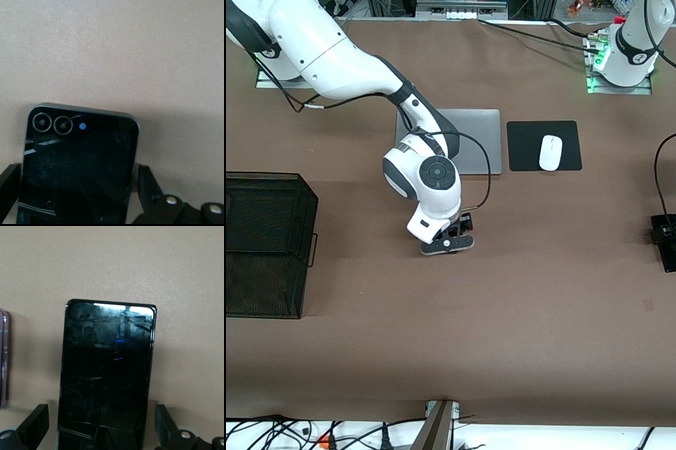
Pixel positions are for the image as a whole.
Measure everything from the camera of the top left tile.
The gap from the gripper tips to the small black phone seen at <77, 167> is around 3cm.
